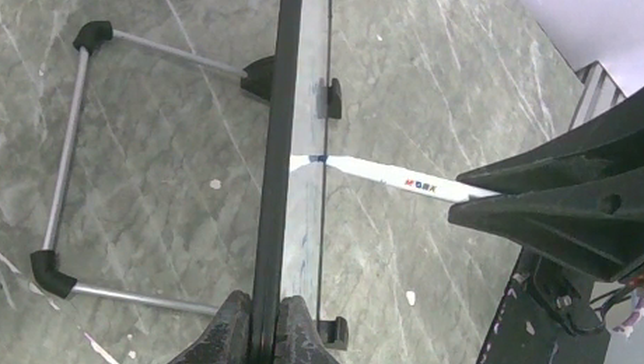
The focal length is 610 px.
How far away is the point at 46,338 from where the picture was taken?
0.27m

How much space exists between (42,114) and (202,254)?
0.360ft

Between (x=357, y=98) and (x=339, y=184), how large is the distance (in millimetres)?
80

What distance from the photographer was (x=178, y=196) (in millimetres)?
336

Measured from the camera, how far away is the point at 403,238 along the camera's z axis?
1.431 feet

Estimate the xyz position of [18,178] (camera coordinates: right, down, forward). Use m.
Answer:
(-0.147, -0.002, 0.286)

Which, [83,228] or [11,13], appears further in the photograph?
[11,13]

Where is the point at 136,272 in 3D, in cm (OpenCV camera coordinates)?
(-9.5, 4.6, 30.3)

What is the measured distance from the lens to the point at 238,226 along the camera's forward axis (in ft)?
1.16

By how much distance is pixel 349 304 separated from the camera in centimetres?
38.1

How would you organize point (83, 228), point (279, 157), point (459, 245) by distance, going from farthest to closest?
point (459, 245) → point (83, 228) → point (279, 157)

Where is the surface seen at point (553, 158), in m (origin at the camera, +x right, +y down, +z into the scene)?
(0.098, -0.009, 0.263)

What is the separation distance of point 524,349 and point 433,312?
0.10 metres

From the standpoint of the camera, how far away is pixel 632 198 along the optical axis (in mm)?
229

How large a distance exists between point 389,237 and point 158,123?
0.584ft

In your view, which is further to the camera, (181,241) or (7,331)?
(181,241)

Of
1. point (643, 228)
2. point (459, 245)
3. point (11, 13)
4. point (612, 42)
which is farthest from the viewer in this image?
point (612, 42)

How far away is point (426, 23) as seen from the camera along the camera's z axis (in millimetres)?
560

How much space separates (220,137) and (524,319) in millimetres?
285

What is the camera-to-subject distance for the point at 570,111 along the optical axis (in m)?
0.68

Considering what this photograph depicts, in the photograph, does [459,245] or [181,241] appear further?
[459,245]

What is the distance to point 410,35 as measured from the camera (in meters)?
0.54

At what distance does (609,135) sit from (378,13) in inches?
12.15
